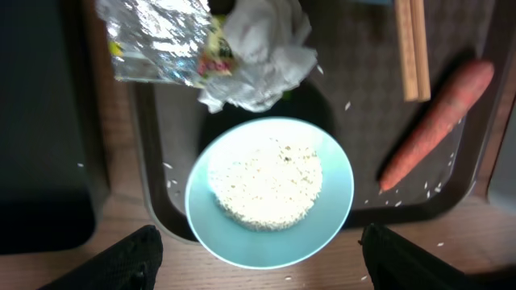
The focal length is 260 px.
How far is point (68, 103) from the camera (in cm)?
18.7
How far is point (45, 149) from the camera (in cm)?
19.6
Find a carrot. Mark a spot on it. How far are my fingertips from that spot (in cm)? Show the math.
Where the fingertips would meet: pixel (257, 238), depth ≈ 9.5 cm
Carrot: pixel (436, 121), depth ≈ 21.2 cm
Forward = object depth - fingertip depth = 21.2 - 9.5 = 11.7 cm
Right of the fingertips ≈ 14.5 cm
Down from the fingertips ≈ -5.4 cm
Distance = sqrt(forward^2 + right^2 + down^2) = sqrt(11.7^2 + 14.5^2 + (-5.4)^2) = 19.4 cm
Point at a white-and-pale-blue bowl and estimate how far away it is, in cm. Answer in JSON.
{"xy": [270, 189], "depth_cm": 21.5}
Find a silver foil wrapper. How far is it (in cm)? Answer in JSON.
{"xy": [157, 40], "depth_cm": 16.8}
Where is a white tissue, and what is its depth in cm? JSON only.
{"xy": [262, 52], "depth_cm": 16.6}
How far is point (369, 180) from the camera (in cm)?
24.5
